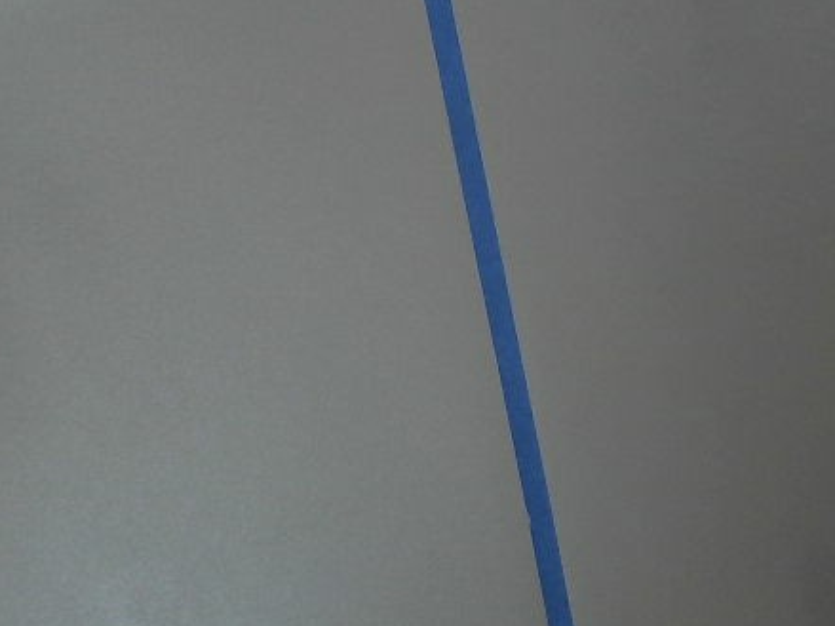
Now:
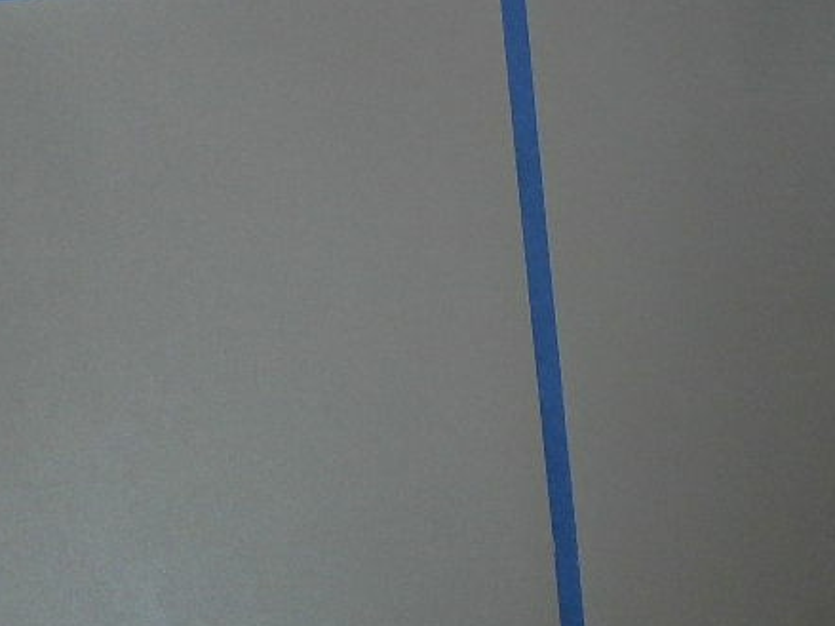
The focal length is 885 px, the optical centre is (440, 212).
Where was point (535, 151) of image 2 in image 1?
[467, 111]
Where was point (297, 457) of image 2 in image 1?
[254, 453]
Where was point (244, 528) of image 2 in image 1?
[207, 530]
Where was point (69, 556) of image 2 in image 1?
[31, 576]
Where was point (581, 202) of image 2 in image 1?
[520, 161]
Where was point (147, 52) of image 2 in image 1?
[48, 46]
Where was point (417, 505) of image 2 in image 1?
[382, 490]
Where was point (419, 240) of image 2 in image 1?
[355, 217]
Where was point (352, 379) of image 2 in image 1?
[302, 368]
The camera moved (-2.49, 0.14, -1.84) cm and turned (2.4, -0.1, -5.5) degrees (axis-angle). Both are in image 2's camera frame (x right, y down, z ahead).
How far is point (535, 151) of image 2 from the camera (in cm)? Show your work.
Same point in image 1: (467, 111)
Lens distortion: small
With the camera's turn undone = (467, 111) rotated by (-2.4, 0.1, 5.5) degrees = (476, 151)
Parallax in x = 476 - 535 = -59 px
Pixels from centre = 476 - 440 = 36 px
Depth = (focal length × move right - pixels from centre × move ahead) / parallax = (885 × (-2.49) - 36 × (-1.84)) / (-59) = (-2203.65 - (-66.24)) / (-59) = -2137.41 / (-59) = 36.2 cm
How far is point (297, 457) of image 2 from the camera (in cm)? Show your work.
Same point in image 1: (254, 453)
Lens distortion: small
With the camera's turn undone = (254, 453) rotated by (-2.4, 0.1, 5.5) degrees = (229, 474)
Parallax in x = 229 - 297 = -68 px
Pixels from centre = 229 - 440 = -211 px
Depth = (focal length × move right - pixels from centre × move ahead) / parallax = (885 × (-2.49) - (-211) × (-1.84)) / (-68) = (-2203.65 - 388.24) / (-68) = -2591.89 / (-68) = 38.1 cm
